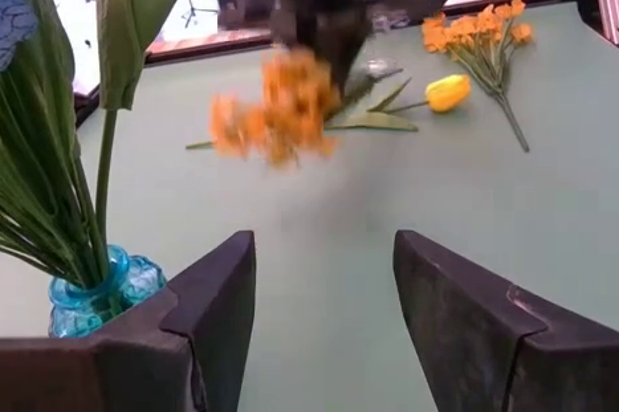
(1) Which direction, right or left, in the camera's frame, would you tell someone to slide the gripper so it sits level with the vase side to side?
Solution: Left
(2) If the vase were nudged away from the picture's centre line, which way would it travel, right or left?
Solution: Left
